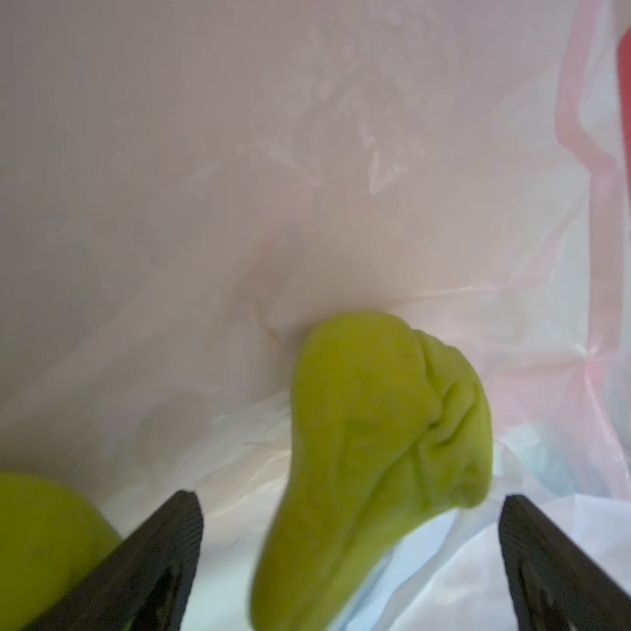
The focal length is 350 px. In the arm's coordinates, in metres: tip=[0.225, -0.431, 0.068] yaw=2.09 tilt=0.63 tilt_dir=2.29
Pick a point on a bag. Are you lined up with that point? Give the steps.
Bag: at (137, 185)
Spot straight below the gripper: (280, 425)
Gap right in the image ≈ -0.032 m
Gap up in the image ≈ 0.078 m
Image right, in the arm's axes = (cos(yaw), sin(yaw)) = (cos(2.09), sin(2.09)) = (-0.496, 0.868)
Image up, in the arm's axes = (-sin(yaw), cos(yaw)) = (-0.868, -0.496)
Move = gap right · image right + gap up · image up = -0.032 · (-0.496, 0.868) + 0.078 · (-0.868, -0.496) = (-0.052, -0.066) m
Goal = tip + move = (0.225, -0.431) + (-0.052, -0.066) = (0.173, -0.497) m
Distance to move = √((-0.052)² + (-0.066)²) = 0.084 m
Lined up (within 0.02 m)? 0.084 ≥ 0.02, so no
